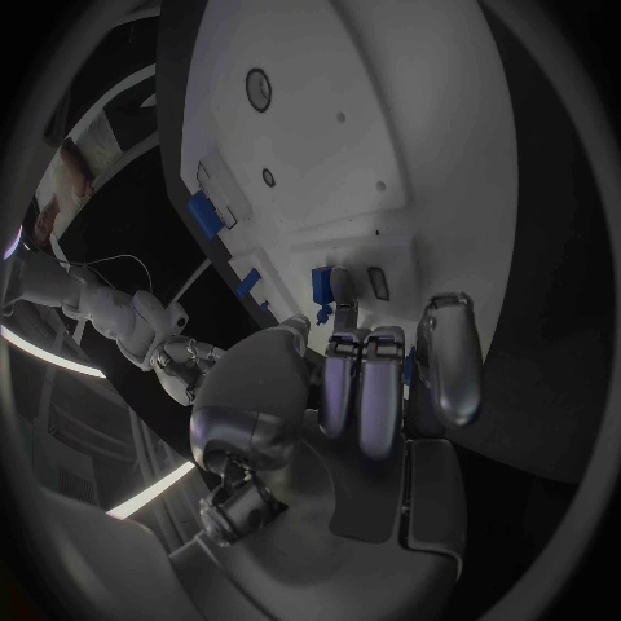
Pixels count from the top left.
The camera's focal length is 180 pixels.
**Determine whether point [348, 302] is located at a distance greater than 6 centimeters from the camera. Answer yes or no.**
yes

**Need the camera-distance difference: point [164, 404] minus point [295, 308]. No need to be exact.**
~62 centimeters

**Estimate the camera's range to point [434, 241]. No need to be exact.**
~8 centimeters

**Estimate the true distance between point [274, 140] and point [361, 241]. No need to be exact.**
~7 centimeters

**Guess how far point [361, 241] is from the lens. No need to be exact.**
~11 centimeters

